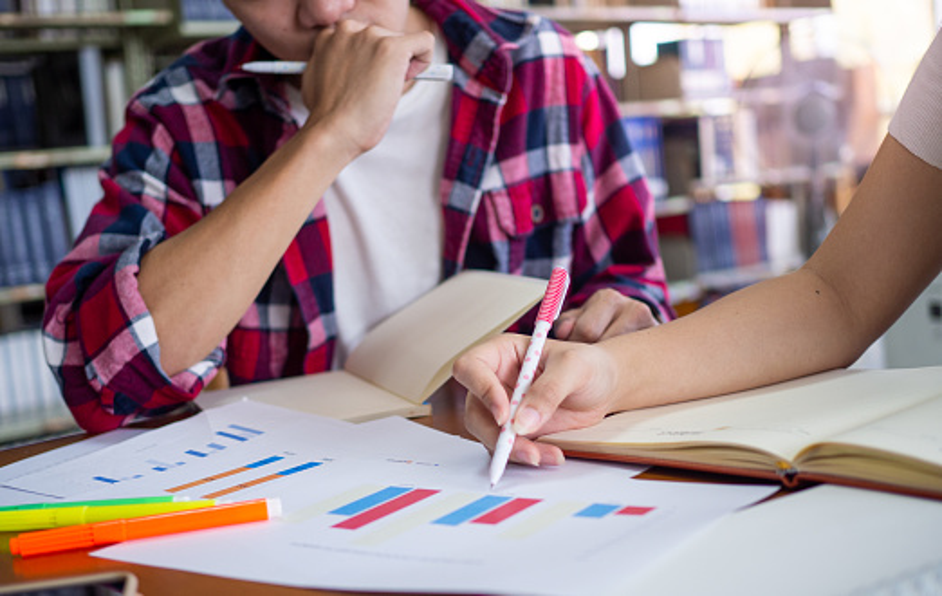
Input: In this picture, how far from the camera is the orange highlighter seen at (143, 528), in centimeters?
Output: 78.3
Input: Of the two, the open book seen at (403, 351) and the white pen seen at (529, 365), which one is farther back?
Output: open book
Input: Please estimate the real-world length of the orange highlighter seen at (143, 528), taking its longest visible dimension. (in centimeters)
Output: 13.8
